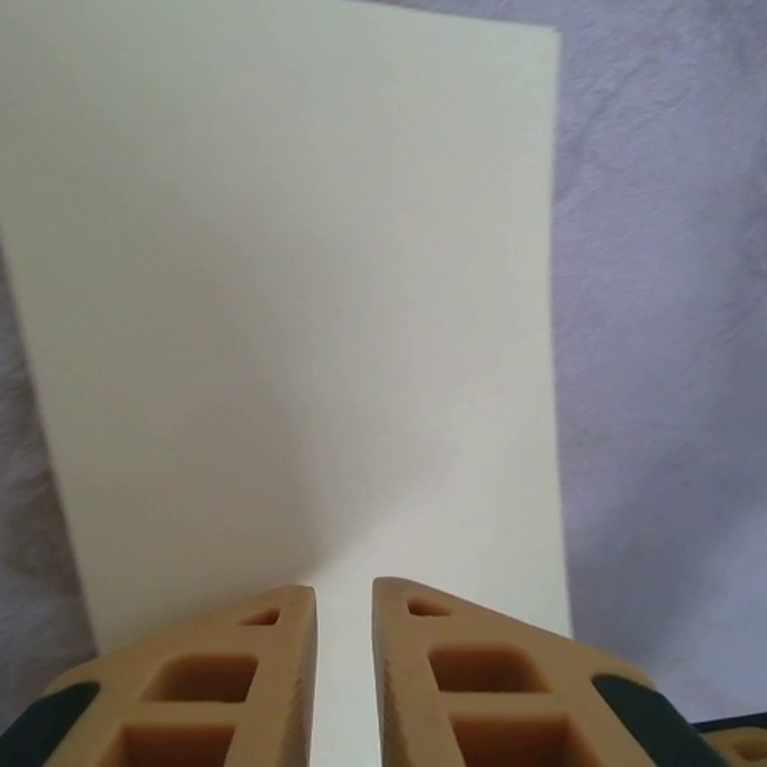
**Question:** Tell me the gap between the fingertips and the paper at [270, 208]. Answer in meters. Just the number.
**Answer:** 0.059

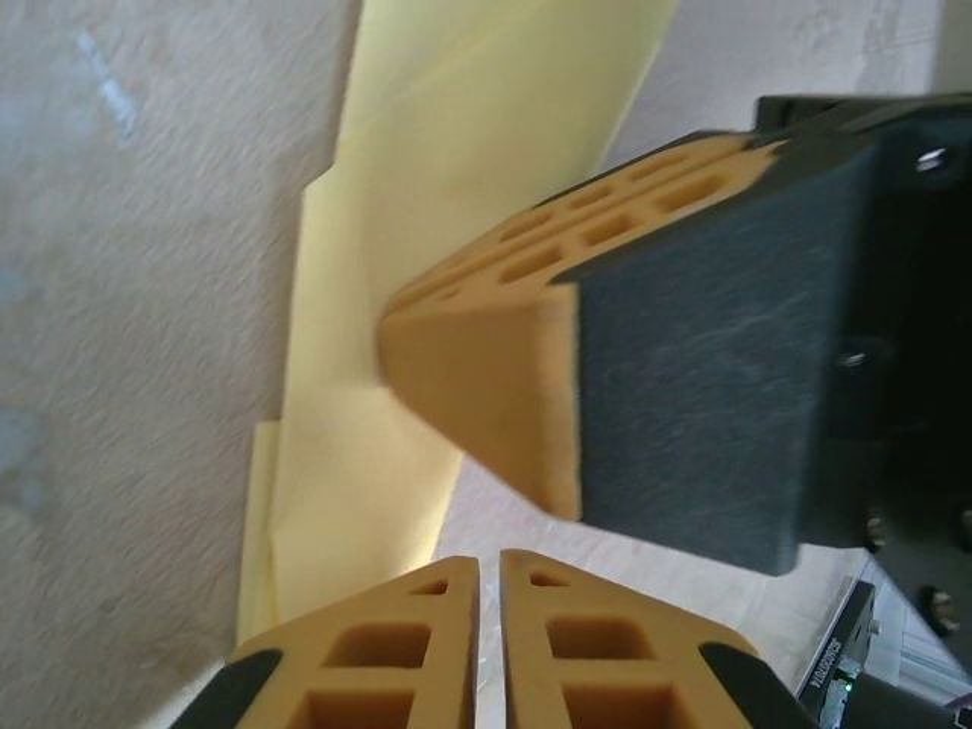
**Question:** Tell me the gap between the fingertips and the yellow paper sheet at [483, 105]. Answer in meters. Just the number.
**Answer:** 0.084

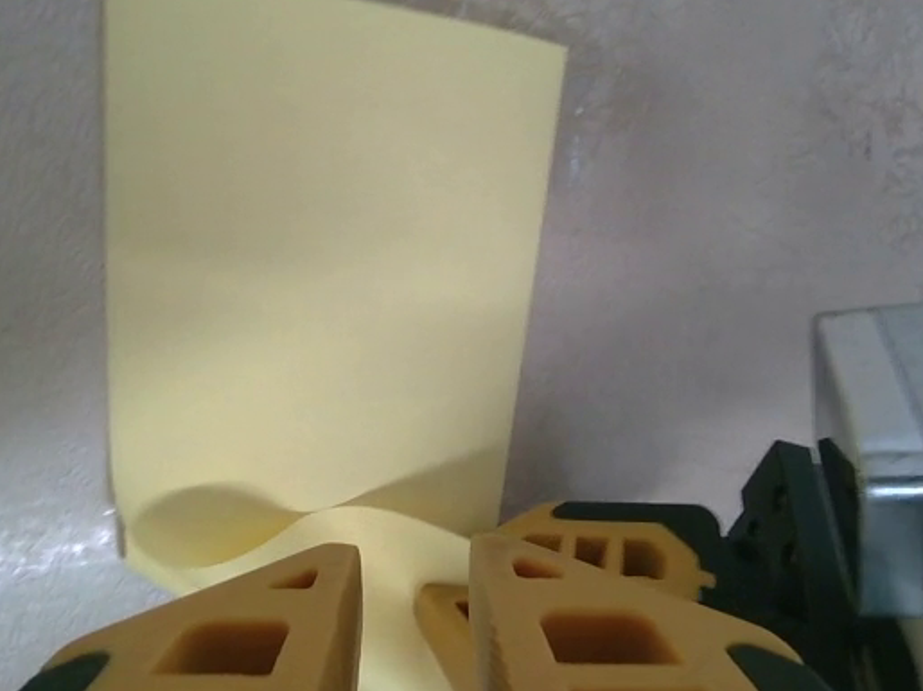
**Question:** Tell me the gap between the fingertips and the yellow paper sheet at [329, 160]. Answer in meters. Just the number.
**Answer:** 0.075

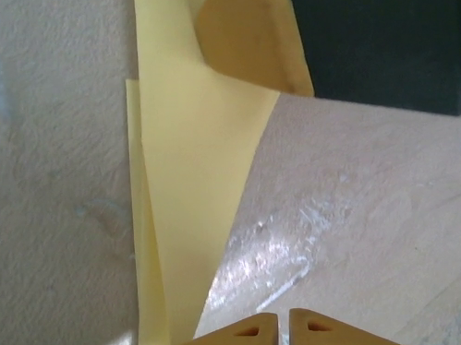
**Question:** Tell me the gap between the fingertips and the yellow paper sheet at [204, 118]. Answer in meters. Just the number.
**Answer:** 0.061

